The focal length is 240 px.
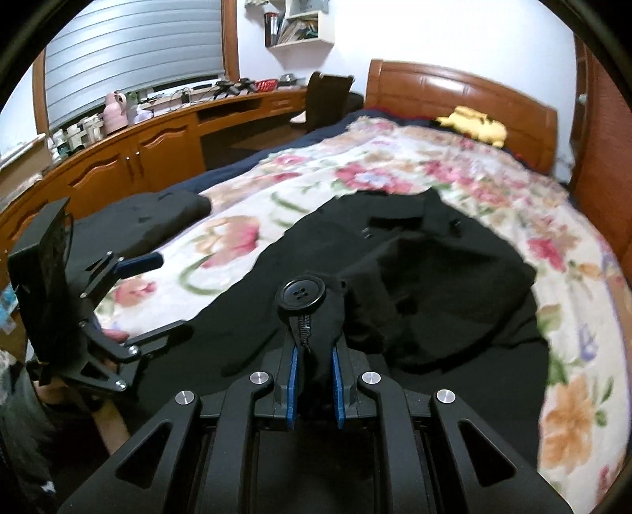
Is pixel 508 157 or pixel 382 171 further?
pixel 508 157

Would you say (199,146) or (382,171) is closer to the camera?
(382,171)

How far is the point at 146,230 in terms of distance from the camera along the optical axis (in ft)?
1.375

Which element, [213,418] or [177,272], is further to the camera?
[177,272]

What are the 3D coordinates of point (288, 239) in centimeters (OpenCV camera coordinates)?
(-3.9, -5.9, 43.3)

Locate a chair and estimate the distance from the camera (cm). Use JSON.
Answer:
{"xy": [328, 99], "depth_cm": 112.6}

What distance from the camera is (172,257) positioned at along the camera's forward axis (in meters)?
0.418

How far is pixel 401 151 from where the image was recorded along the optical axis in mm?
994

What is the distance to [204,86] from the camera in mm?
1237

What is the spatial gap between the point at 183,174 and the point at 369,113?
4.051ft

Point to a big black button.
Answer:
(301, 295)

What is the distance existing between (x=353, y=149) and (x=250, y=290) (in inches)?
32.97

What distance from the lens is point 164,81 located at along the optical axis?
1.015 m

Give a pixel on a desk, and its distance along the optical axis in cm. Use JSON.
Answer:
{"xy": [158, 135], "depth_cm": 85.6}

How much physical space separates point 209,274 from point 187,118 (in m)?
1.010

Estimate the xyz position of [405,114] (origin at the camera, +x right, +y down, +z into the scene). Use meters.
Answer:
(0.642, -1.092, 1.391)

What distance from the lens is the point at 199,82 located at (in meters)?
1.211

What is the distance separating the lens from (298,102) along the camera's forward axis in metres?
1.507

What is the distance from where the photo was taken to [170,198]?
505 mm

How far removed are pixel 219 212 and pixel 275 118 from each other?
1291 mm
